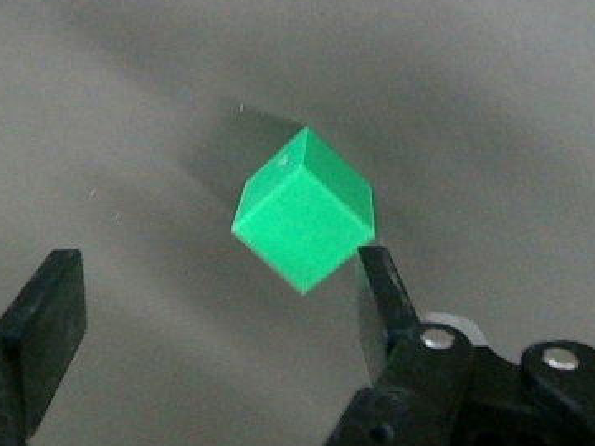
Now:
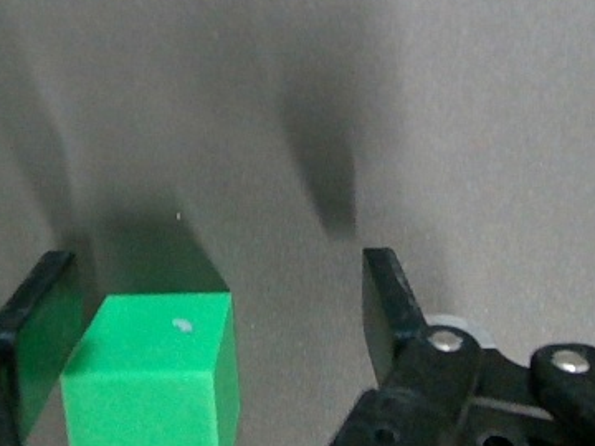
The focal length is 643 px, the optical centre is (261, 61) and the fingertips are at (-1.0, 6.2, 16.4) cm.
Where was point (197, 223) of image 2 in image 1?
[258, 106]
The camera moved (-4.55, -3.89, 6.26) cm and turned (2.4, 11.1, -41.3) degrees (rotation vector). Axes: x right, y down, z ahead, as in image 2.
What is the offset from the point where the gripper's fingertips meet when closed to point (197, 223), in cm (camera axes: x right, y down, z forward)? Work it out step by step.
Match in image 1: (258, 106)
Lens distortion: small
With the camera's turn undone = (258, 106) rotated by (-2.4, -11.1, 41.3) degrees = (103, 75)
Parallax in y = 75 − 223 = -148 px
Pixels from centre = 75 − 61 = 14 px
Depth = (focal length × move down − pixels from centre × move ahead) ÷ parallax = (643 × (-3.89) − 14 × 6.26) ÷ (-148) = (-2501.27 − 87.64) ÷ (-148) = -2588.91 ÷ (-148) = 17.5 cm
Right of the camera = (x − centre x) × depth ÷ focal length = (197 − 261) × 17.5 ÷ 643 = -1.7 cm
Down from the camera = (y − centre y) × depth ÷ focal length = (223 − 61) × 17.5 ÷ 643 = 4.4 cm
From the fingertips = (right, down, depth) − fingertips = (-1.7, 4.4, 17.5) − (-1.0, 6.2, 16.4) = (-0.7, -1.8, 1.1) cm
Between the fingers? maybe
